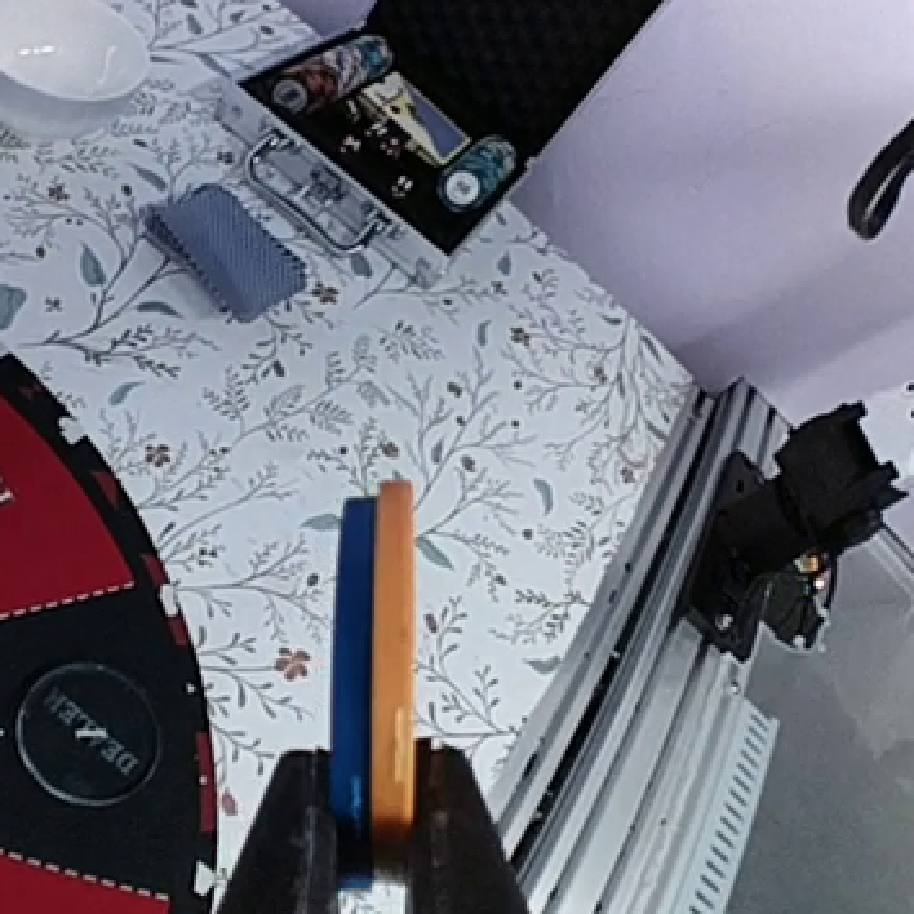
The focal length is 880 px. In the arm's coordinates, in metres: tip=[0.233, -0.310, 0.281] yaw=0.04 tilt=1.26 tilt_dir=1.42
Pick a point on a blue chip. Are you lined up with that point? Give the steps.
Blue chip: pixel (357, 551)
Going straight down, the gripper lands at: (16, 912)
Error right in the picture ~ -0.013 m (as if seen from straight overhead; perspective puts the point's pixel right of the landing spot)
Error up in the picture ~ 0.019 m
Picture right, in the arm's axes = (cos(yaw), sin(yaw)) = (cos(0.04), sin(0.04)) = (0.999, 0.040)
Picture up, in the arm's axes = (-sin(yaw), cos(yaw)) = (-0.040, 0.999)
Move = error right * picture right + error up * picture up = -0.013 * (0.999, 0.040) + 0.019 * (-0.040, 0.999) = (-0.014, 0.018) m
Goal = tip + move = (0.233, -0.310) + (-0.014, 0.018) = (0.219, -0.292) m
Distance to move = sqrt((-0.014)**2 + 0.018**2) = 0.023 m
Lined up (within 0.02 m)? 0.023 >= 0.02, so no
